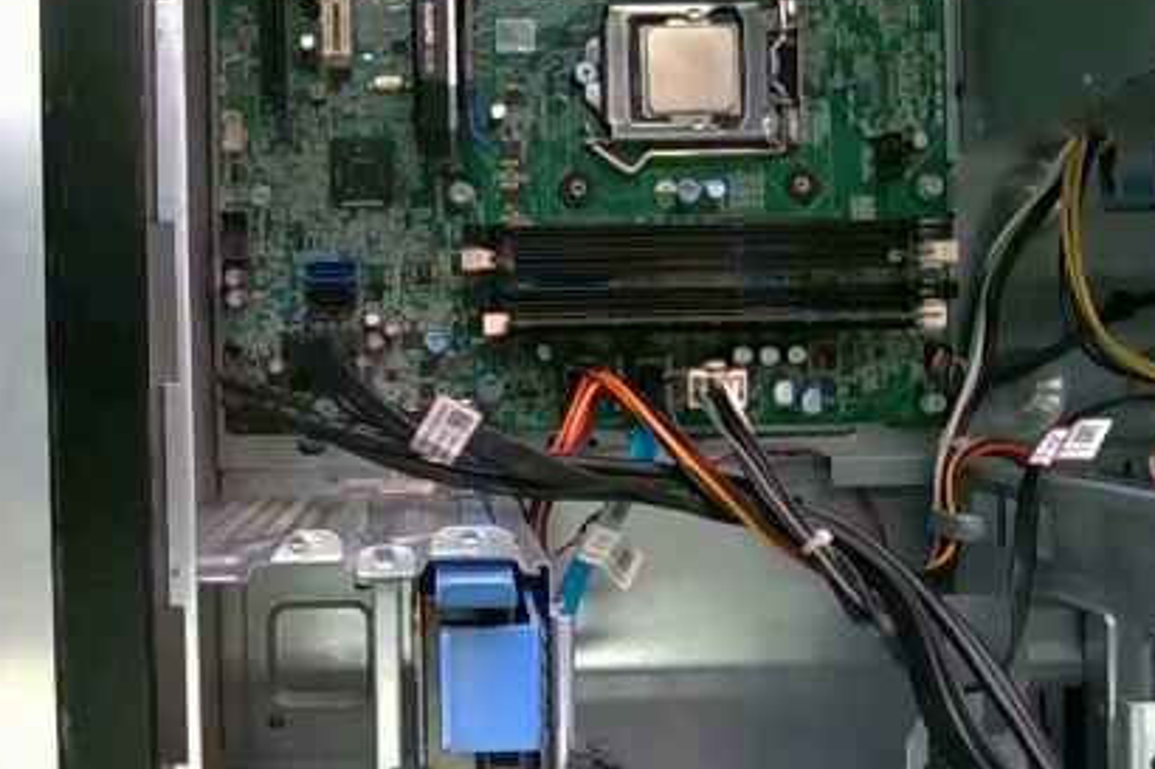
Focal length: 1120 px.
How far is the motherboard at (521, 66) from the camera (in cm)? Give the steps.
Physical span: about 24.4 cm
Edges: (214, 69), (941, 62)
Span in the image = sqrt((941 - 214)^2 + (69 - 62)^2) = 727 px
Distance from the camera = focal length * physical span / span in the image = 1120 * 24.4 / 727 = 37.6 cm
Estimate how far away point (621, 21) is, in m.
0.367
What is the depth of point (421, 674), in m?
0.237
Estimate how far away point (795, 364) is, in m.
0.371
